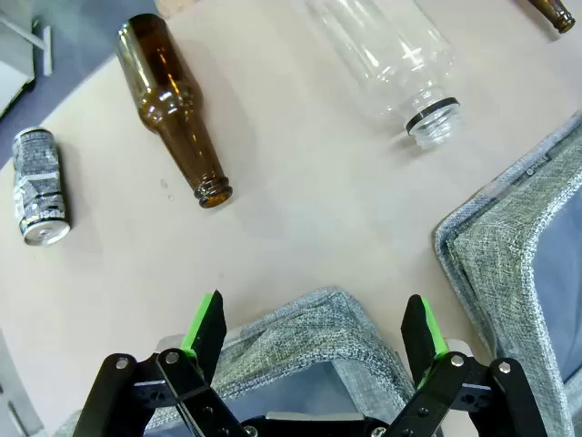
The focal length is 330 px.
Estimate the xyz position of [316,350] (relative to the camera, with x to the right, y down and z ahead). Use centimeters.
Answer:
(1.1, 5.6, 13.7)

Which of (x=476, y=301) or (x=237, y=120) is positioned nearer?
(x=476, y=301)

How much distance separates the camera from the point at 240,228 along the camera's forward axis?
0.827ft

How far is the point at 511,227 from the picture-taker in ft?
0.45

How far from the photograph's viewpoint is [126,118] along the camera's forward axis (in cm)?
28.0

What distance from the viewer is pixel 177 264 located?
25.7 centimetres

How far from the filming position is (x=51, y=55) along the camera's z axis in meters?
1.31

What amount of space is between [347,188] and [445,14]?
19.9 centimetres

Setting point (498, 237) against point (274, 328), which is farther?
point (274, 328)

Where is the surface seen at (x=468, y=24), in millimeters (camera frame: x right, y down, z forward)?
(167, -187, 237)

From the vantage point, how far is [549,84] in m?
0.22

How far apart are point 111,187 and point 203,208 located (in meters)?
0.10

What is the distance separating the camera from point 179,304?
254 mm

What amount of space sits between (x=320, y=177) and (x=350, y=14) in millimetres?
150

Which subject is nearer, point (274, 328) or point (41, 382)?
point (274, 328)

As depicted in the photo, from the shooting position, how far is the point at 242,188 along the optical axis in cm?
25.5

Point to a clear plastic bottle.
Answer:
[391, 55]

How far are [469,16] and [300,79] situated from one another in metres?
0.18
